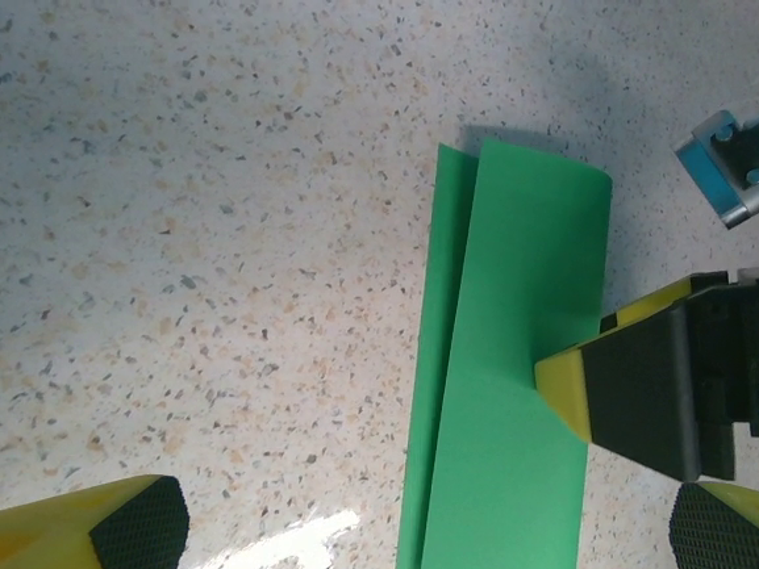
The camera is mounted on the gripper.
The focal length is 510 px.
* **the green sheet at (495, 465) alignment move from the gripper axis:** Right: 29 mm, down: 89 mm.
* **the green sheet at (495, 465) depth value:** 225 mm.
